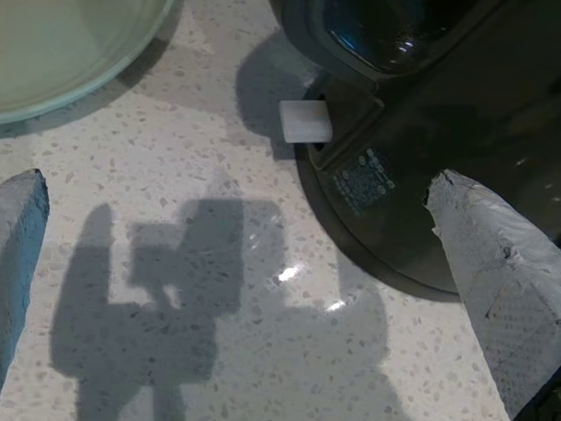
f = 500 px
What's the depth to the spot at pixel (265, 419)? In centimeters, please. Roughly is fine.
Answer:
Looks like 20 centimeters.
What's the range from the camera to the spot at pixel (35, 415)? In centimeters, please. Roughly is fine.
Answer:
Roughly 17 centimeters.
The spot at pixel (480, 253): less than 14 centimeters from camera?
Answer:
yes
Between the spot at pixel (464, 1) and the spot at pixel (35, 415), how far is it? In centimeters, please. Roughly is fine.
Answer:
Around 19 centimeters.
